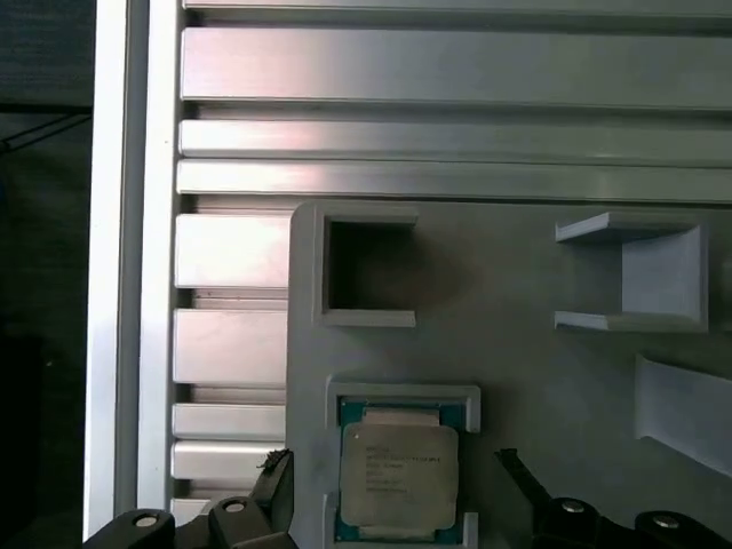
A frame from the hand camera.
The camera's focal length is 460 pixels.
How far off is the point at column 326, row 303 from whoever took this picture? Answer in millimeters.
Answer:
Estimated at 147 mm.
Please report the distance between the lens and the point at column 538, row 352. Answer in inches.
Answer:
About 7.1 in from the camera.
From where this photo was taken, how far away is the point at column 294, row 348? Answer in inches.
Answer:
7.2 in.
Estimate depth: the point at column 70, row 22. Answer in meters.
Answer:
Estimated at 1.059 m.
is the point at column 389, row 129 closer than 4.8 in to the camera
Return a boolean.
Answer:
False
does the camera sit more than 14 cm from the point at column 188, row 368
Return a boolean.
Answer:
True
